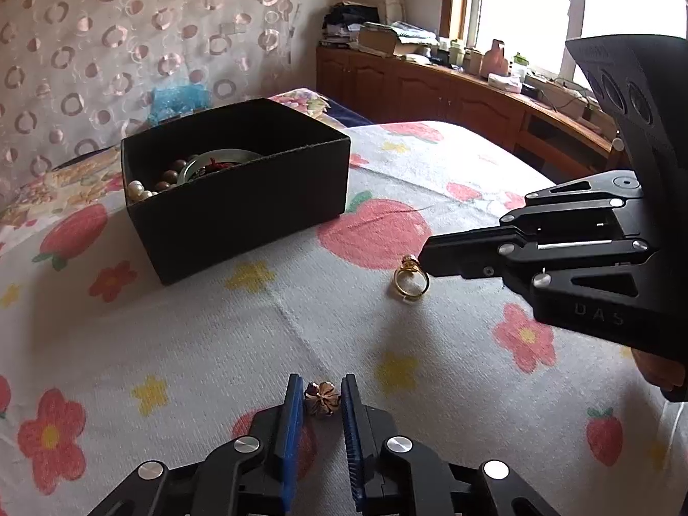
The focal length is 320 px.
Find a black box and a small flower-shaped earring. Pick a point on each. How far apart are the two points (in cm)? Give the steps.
Black box: pixel (241, 214), depth ≈ 16.1 cm
Small flower-shaped earring: pixel (321, 397), depth ≈ 12.1 cm
Difference in the image plane ≈ 9.6 cm
Depth difference = 16.1 - 12.1 = 4.0 cm
Total distance = sqrt(difference in the image plane^2 + depth difference^2) = sqrt(9.6^2 + 4.0^2) = 10.4 cm
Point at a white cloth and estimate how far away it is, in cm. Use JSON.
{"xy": [220, 347], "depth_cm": 14.2}
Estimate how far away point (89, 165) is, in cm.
88.4
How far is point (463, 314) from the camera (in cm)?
15.8
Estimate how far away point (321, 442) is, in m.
0.116
